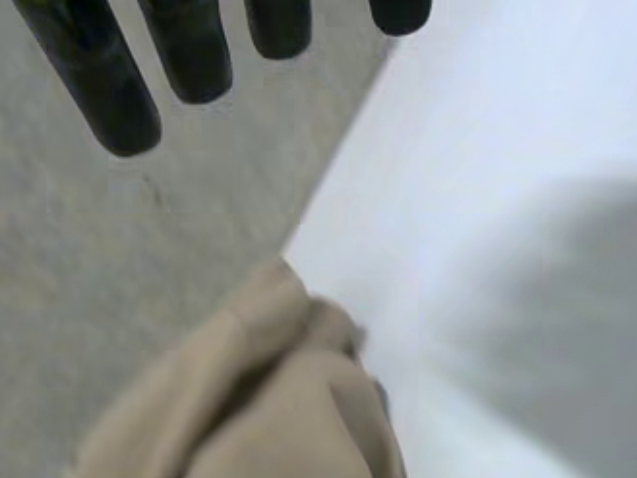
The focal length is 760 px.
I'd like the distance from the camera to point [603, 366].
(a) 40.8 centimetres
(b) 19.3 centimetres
(b) 19.3 centimetres
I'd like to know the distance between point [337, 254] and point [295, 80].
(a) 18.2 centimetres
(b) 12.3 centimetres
(a) 18.2 centimetres
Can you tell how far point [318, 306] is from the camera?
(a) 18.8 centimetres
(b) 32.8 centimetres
(b) 32.8 centimetres
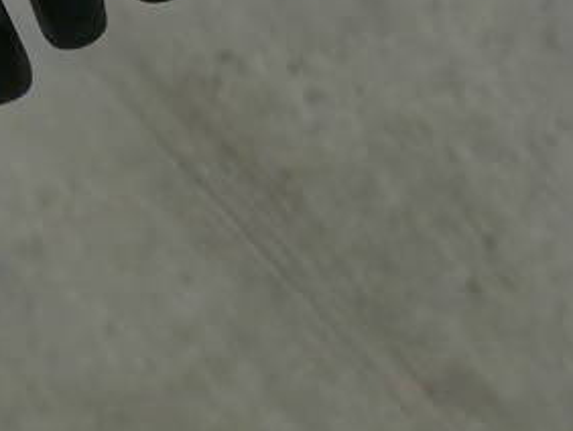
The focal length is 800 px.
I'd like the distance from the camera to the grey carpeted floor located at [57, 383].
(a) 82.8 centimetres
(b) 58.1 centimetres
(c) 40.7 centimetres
(b) 58.1 centimetres
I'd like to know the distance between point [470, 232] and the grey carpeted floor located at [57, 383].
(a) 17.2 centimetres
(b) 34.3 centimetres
(b) 34.3 centimetres
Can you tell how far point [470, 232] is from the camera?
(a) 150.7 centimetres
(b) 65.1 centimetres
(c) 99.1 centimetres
(b) 65.1 centimetres
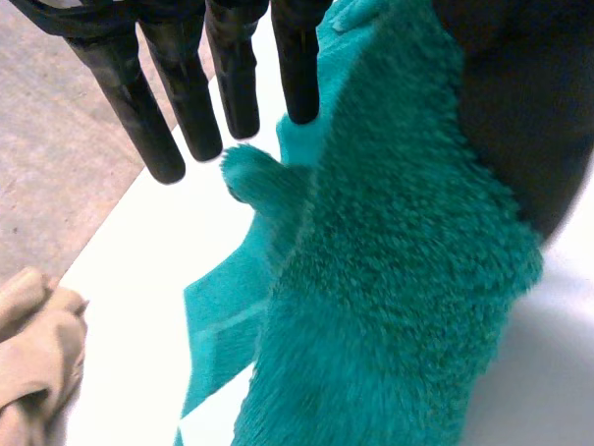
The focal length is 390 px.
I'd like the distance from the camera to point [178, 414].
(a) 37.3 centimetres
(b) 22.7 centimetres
(b) 22.7 centimetres
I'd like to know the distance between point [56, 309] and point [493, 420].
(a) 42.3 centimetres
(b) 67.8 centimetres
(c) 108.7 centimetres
(a) 42.3 centimetres
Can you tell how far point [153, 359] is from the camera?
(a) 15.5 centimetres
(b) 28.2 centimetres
(b) 28.2 centimetres
